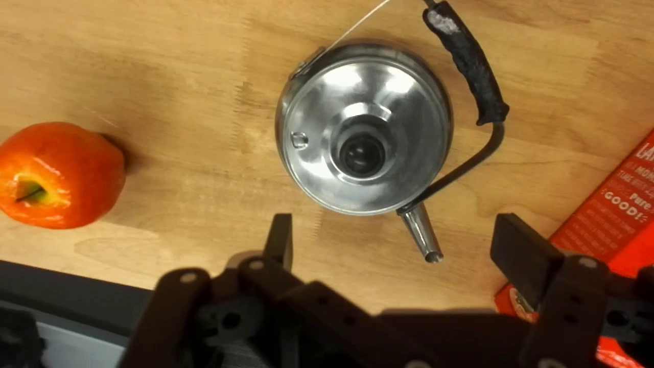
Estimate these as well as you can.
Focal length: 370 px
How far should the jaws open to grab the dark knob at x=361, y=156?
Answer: My estimate is 2.5 cm.
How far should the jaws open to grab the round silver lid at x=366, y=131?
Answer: My estimate is 10.2 cm.
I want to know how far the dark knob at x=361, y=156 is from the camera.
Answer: About 20.8 cm from the camera.
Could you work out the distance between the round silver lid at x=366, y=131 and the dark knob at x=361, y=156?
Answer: The distance is about 1.4 cm.
